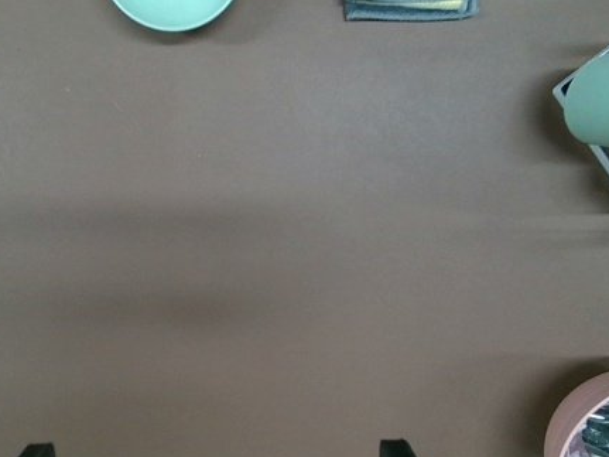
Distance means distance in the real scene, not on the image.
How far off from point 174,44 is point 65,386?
1.272 feet

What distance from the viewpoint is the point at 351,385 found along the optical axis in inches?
23.20

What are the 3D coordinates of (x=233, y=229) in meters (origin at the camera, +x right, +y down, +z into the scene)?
(-0.074, 0.002, 0.565)

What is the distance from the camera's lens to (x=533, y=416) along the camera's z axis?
597 mm

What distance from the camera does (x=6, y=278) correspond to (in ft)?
1.861

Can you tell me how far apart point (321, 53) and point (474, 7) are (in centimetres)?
14.8

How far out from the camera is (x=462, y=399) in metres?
0.593

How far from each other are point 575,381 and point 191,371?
408 mm

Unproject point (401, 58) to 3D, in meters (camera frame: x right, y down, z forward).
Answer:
(0.093, -0.164, 0.547)

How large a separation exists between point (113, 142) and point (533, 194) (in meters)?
0.428

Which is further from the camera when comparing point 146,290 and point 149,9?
point 146,290

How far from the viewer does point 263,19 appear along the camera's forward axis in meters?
0.539

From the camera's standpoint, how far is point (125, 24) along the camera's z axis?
0.537m

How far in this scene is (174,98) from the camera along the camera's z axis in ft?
1.795

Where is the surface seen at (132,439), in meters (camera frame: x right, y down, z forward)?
(-0.195, 0.238, 0.593)

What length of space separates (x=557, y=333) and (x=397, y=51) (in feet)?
1.087

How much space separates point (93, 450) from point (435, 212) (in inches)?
18.08

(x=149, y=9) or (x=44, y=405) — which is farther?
(x=44, y=405)

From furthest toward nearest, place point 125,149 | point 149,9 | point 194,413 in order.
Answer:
point 194,413, point 125,149, point 149,9

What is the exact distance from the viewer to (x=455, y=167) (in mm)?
562

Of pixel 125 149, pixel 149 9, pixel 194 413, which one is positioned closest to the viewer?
pixel 149 9

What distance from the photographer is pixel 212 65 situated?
54.4 centimetres
